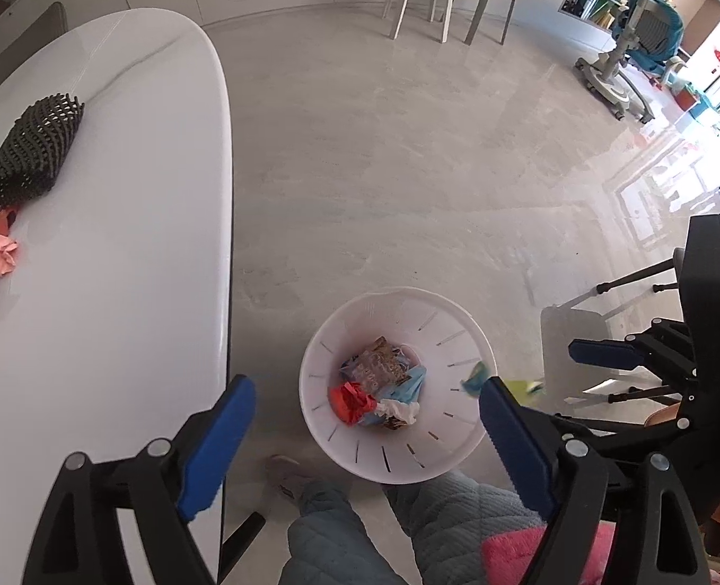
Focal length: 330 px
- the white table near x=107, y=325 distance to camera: 0.167 meters
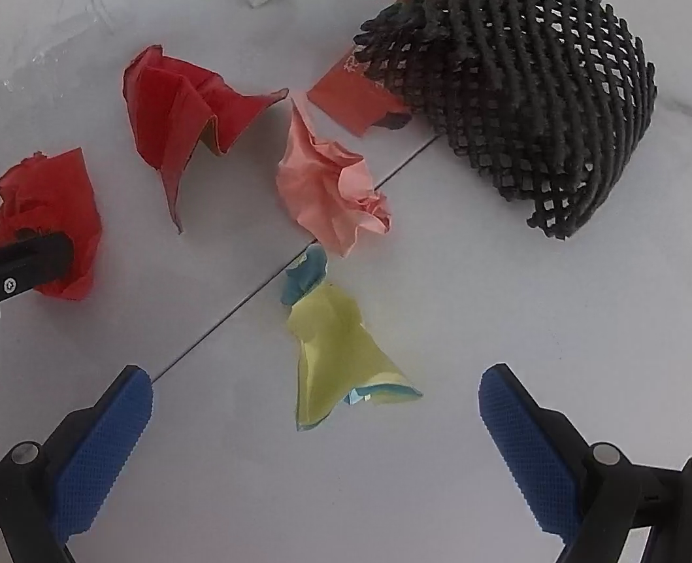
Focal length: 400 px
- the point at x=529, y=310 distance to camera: 0.150 meters
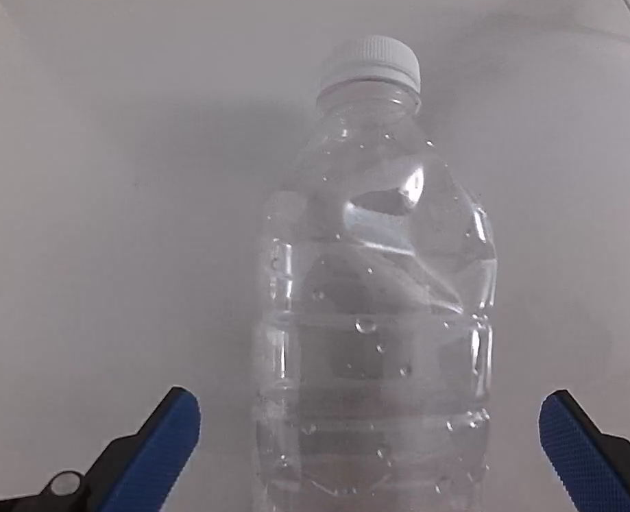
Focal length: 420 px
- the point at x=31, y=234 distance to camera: 0.144 meters
